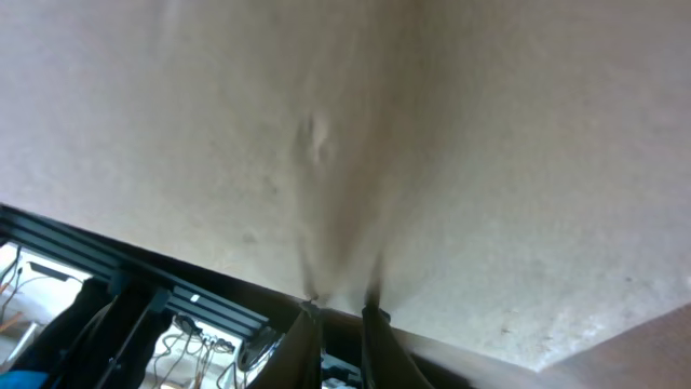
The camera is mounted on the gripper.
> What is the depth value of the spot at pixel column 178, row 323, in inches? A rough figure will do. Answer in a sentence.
The spot at pixel column 178, row 323 has a depth from the camera of 13in.
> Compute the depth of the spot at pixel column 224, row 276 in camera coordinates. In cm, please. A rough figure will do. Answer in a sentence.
In camera coordinates, the spot at pixel column 224, row 276 has a depth of 28cm.
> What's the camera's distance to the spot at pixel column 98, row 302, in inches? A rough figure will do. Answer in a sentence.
Relative to the camera, the spot at pixel column 98, row 302 sits at a depth of 11in.
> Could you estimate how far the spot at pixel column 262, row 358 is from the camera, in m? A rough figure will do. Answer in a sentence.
The camera is separated from the spot at pixel column 262, row 358 by 0.31m.
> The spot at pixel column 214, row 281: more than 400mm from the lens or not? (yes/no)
no
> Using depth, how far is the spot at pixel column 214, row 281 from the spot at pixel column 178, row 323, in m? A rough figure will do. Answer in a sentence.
The 3D distance between the spot at pixel column 214, row 281 and the spot at pixel column 178, row 323 comes to 0.09m.
